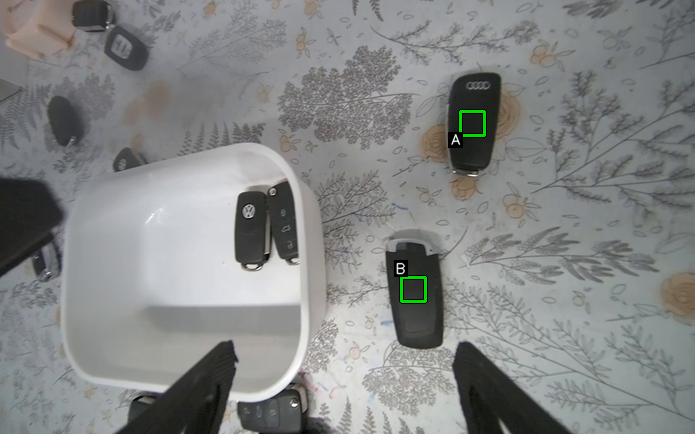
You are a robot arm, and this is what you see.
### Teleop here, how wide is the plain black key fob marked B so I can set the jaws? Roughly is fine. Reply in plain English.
0.04m or so.

